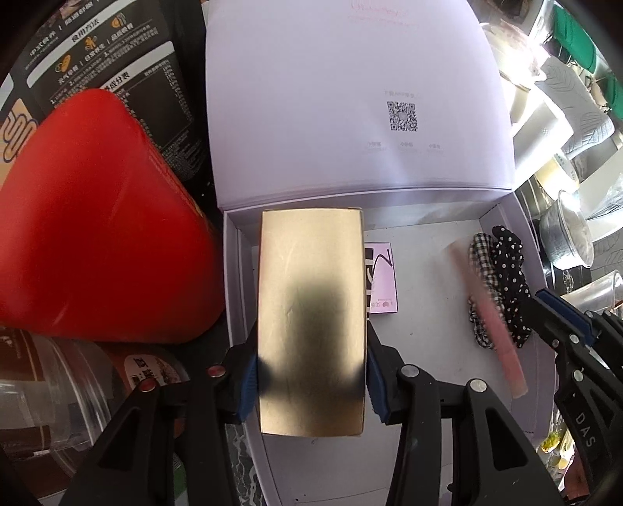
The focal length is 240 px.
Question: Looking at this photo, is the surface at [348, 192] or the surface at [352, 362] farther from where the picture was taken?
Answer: the surface at [348, 192]

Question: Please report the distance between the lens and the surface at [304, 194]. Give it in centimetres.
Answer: 12.7 cm

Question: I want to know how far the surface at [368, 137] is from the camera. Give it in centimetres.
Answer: 11.8 cm

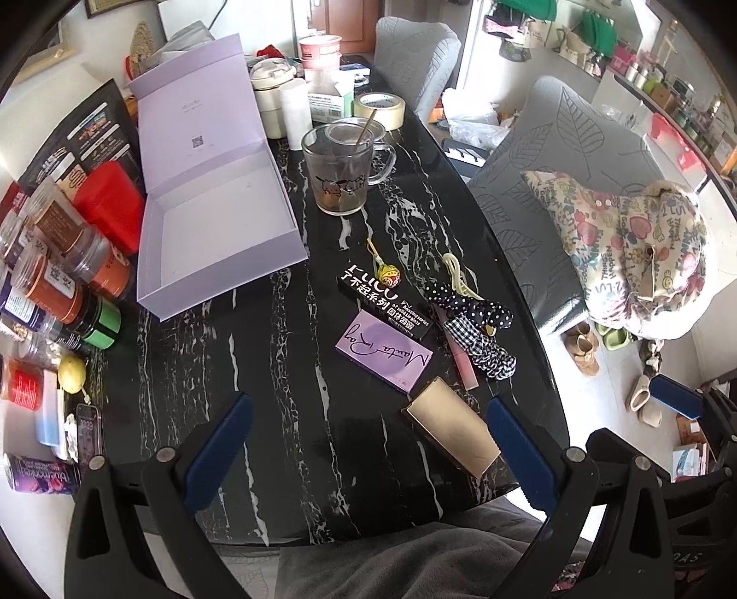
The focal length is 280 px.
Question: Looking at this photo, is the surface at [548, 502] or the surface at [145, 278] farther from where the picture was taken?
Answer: the surface at [145, 278]

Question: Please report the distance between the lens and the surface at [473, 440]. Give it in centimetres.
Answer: 23.0 cm

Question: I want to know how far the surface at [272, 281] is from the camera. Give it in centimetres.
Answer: 33.6 cm

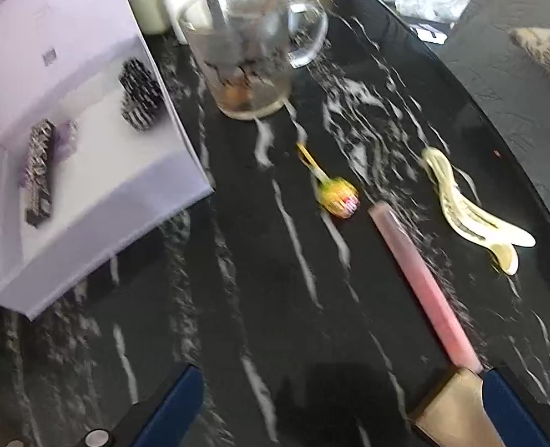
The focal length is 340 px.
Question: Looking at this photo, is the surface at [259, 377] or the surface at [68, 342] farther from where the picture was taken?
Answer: the surface at [68, 342]

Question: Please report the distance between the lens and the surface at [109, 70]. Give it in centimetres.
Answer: 34.8 cm

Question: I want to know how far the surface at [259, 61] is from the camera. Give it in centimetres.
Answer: 24.5 cm

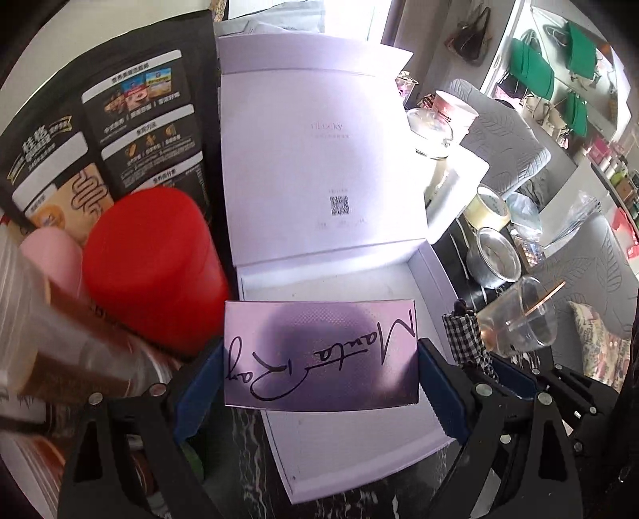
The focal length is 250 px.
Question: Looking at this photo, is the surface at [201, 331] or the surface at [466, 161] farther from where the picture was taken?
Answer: the surface at [466, 161]

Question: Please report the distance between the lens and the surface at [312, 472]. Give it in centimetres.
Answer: 18.4 cm

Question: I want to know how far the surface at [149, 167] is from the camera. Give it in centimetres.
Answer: 16.2 cm

